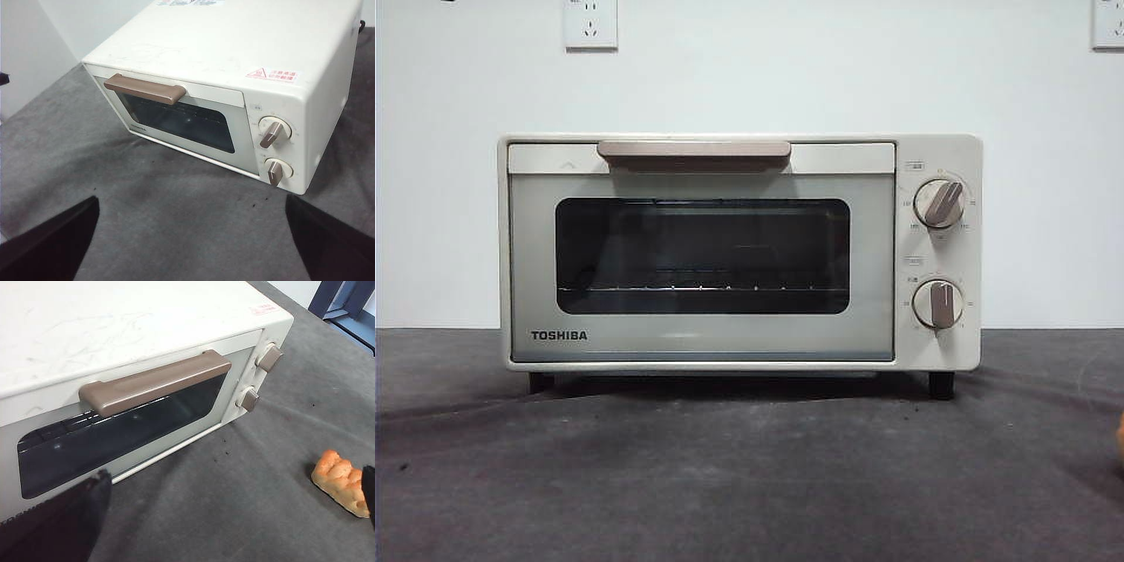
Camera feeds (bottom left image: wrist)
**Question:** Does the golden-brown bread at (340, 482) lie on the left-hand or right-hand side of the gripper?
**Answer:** Right

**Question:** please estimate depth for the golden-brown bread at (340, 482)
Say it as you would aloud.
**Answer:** Nineteen inches

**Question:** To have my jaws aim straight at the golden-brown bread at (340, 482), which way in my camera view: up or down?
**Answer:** Down

